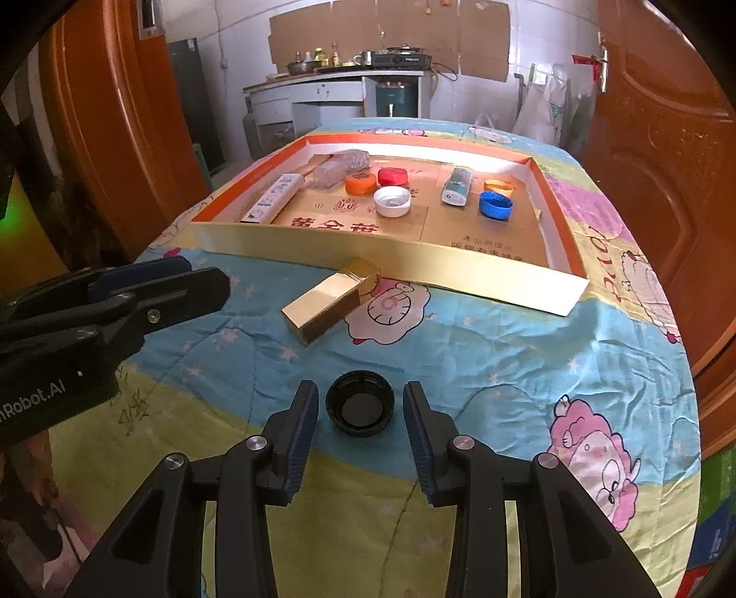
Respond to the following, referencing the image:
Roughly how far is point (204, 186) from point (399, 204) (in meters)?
0.272

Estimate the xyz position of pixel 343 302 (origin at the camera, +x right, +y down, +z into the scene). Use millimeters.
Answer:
(-11, -7, 160)

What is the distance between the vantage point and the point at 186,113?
1665mm

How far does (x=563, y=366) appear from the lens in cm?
12.9

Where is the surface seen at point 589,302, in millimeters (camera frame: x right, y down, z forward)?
(162, -9, 155)

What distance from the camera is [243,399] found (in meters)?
0.137

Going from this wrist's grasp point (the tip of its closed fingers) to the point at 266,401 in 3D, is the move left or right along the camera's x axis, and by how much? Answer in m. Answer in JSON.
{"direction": "left", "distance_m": 0.050}

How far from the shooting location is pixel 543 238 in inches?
7.90

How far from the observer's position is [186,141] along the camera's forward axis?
252mm

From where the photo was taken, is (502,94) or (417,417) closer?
(417,417)

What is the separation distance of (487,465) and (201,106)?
9.870 feet

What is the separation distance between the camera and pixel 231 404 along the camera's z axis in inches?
5.32

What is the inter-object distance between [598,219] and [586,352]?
0.223 m

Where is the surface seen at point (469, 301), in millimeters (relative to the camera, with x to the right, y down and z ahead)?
(64, -8, 164)

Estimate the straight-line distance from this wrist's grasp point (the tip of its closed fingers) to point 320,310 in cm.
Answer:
5.1

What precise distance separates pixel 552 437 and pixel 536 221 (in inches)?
7.59

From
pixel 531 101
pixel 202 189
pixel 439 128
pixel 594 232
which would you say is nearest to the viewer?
pixel 594 232

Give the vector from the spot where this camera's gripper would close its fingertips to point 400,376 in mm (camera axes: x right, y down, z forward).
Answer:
(18, -6, 9)

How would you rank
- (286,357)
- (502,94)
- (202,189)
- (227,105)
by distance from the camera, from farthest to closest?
(227,105)
(502,94)
(202,189)
(286,357)

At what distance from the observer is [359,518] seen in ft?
0.317

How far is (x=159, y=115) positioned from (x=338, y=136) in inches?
9.20

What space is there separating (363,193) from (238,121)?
274.6 cm

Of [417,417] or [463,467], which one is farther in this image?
[417,417]

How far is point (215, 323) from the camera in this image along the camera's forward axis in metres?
0.170

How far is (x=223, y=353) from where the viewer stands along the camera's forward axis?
156 millimetres

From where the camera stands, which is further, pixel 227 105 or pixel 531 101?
pixel 227 105

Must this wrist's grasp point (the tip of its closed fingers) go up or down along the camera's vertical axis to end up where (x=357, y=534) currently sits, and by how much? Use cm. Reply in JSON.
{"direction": "down", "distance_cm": 5.4}
